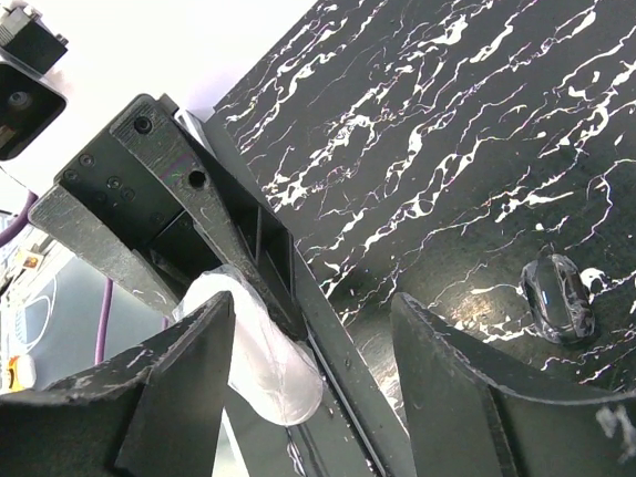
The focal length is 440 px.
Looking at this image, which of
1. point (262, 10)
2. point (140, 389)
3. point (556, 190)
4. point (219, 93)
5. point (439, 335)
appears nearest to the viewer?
point (140, 389)

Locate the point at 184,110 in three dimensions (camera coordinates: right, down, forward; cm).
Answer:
(-21.8, -21.0, 70.7)

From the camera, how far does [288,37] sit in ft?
2.12

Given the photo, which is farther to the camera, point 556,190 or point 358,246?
point 358,246

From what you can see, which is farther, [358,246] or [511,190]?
[358,246]

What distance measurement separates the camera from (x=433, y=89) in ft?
1.56

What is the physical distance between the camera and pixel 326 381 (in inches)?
16.68

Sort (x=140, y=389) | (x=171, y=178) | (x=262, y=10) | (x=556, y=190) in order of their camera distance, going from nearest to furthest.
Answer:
(x=140, y=389) < (x=171, y=178) < (x=556, y=190) < (x=262, y=10)

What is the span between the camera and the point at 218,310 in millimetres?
125

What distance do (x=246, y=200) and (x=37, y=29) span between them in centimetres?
11.0

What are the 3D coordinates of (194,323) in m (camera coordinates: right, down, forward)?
(-0.031, 0.022, 0.110)

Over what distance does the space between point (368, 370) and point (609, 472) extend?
0.38 metres

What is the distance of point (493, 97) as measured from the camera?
435mm

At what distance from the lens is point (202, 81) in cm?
68.5

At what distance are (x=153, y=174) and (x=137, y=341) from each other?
18.21 inches

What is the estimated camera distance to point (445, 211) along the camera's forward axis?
0.42 m

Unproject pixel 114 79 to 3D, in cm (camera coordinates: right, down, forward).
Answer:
(-9.8, -7.7, 20.8)

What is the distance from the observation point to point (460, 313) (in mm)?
378

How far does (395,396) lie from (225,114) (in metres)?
0.48

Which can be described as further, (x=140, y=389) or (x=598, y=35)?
(x=598, y=35)

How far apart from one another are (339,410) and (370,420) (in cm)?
3.1

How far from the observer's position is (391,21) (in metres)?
0.55

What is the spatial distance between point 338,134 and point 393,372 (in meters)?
0.28
